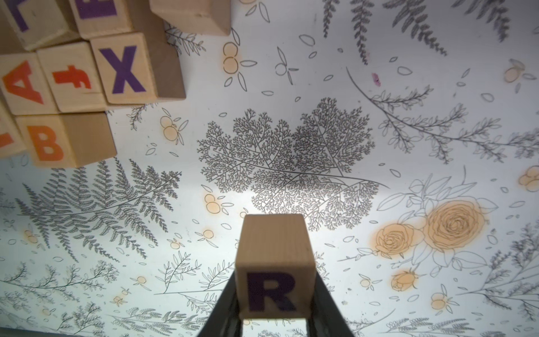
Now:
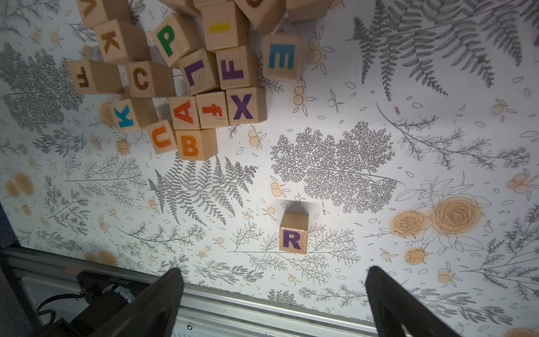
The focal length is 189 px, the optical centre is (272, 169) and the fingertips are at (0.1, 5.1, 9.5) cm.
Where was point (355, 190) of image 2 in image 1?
[322, 199]
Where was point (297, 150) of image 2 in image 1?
[237, 145]
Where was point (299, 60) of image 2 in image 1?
out of view
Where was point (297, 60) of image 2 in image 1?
out of view
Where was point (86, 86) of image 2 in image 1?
out of view
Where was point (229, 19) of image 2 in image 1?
out of view
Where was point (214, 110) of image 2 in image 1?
[74, 78]
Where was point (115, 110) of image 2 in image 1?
out of view
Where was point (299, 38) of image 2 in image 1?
out of view
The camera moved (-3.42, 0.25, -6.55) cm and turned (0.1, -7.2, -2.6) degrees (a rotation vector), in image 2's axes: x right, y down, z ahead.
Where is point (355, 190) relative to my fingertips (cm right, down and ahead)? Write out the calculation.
Same point in image 1: (322, 199)
Lens distortion: small
Corrected for the turn = (322, 199) rotated by (-0.1, 7.2, 2.6) degrees = (347, 204)
Parallax in y = 204 − 190 = 14 px
Pixels from centre = 204 − 169 = 35 px
Depth = (focal length × move down − pixels from centre × move ahead) / parallax = (189 × 0.25 − 35 × (-6.55)) / 14 = (47.25 − (-229.25)) / 14 = 276.5 / 14 = 19.8 cm
Right of the camera = (x − centre x) × depth / focal length = (355 − 272) × 19.8 / 189 = 8.7 cm
Down from the camera = (y − centre y) × depth / focal length = (190 − 169) × 19.8 / 189 = 2.2 cm
Offset = (right, down, depth) − fingertips = (8.7, 2.2, 19.8) − (0.1, 5.1, 9.5) = (8.6, -2.9, 10.3) cm
Would the fingertips close on that exact spot? no
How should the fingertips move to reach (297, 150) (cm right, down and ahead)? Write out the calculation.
Same point in image 1: (237, 145)
Lens distortion: small
Corrected for the turn = (237, 145) rotated by (-0.1, 7.2, 2.6) degrees = (262, 145)
Parallax in x = 262 − 297 = -35 px
Pixels from centre = 262 − 272 = -10 px
Depth = (focal length × move right − pixels from centre × move ahead) / parallax = (189 × (-3.42) − (-10) × (-6.55)) / (-35) = (-646.38 − 65.5) / (-35) = -711.88 / (-35) = 20.3 cm
Right of the camera = (x − centre x) × depth / focal length = (297 − 272) × 20.3 / 189 = 2.7 cm
Down from the camera = (y − centre y) × depth / focal length = (150 − 169) × 20.3 / 189 = -2.0 cm
Offset = (right, down, depth) − fingertips = (2.7, -2.0, 20.3) − (0.1, 5.1, 9.5) = (2.6, -7.1, 10.8) cm
Would the fingertips close on that exact spot? no
